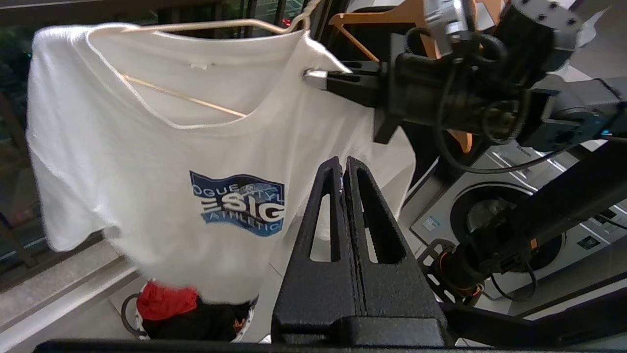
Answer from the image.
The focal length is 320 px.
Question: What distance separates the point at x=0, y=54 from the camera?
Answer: About 60.0 centimeters

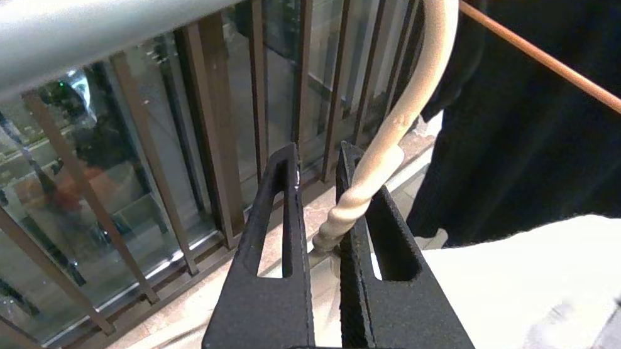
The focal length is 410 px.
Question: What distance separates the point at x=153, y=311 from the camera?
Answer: About 107.7 centimeters

